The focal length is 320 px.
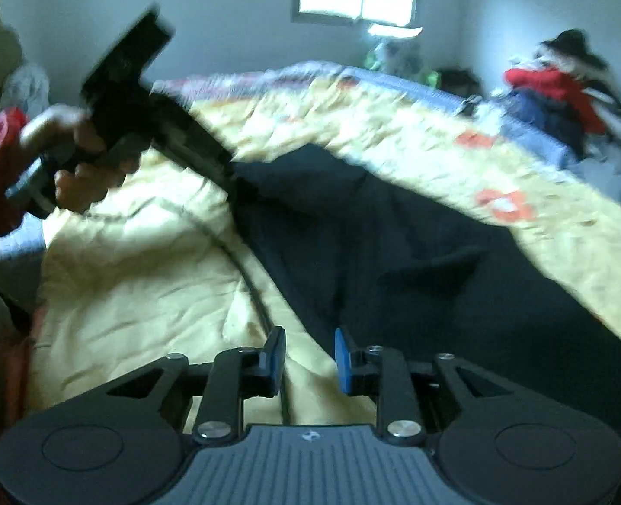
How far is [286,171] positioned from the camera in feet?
1.198

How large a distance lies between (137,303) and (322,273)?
0.138m

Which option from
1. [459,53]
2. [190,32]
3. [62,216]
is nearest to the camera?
[62,216]

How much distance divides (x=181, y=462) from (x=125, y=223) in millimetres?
302

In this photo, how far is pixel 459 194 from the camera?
403 mm

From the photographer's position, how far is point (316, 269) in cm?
23.7

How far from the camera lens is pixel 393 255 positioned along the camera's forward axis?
241 mm

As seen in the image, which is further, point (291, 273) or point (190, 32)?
point (190, 32)

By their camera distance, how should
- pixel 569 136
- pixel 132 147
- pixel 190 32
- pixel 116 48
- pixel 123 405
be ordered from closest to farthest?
pixel 123 405 < pixel 116 48 < pixel 132 147 < pixel 569 136 < pixel 190 32

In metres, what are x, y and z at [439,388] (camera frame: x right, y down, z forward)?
(0.035, 0.036, 0.076)

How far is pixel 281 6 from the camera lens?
5.822ft

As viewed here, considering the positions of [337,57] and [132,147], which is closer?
[132,147]

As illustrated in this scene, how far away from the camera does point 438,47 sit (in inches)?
91.90

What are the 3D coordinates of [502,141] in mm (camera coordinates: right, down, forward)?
(479, -279, 672)

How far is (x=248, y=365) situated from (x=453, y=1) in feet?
11.203

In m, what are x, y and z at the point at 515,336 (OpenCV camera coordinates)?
(0.131, 0.053, 0.172)

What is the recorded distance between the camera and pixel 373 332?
0.172 metres

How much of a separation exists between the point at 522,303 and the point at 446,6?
10.505 feet

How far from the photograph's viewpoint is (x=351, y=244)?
0.253 meters

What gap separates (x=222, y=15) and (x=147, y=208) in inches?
81.49

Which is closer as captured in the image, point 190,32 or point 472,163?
point 472,163

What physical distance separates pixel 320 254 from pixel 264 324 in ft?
0.249

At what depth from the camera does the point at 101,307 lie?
0.200 metres
